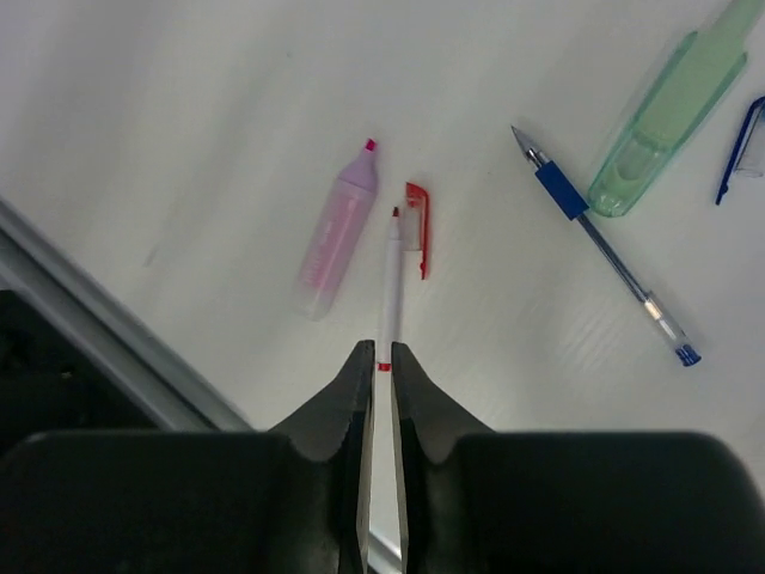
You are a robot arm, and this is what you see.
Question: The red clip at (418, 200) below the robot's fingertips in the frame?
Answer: No.

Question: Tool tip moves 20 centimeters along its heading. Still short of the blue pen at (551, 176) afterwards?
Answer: No.

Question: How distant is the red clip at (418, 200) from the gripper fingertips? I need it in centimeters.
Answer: Approx. 12.0 centimeters.

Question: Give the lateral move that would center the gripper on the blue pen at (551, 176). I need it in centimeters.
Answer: Right: 8.0 centimeters.

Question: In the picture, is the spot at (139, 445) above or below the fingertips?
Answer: Below.

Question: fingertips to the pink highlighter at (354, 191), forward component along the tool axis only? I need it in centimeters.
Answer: Approx. 12.0 centimeters.

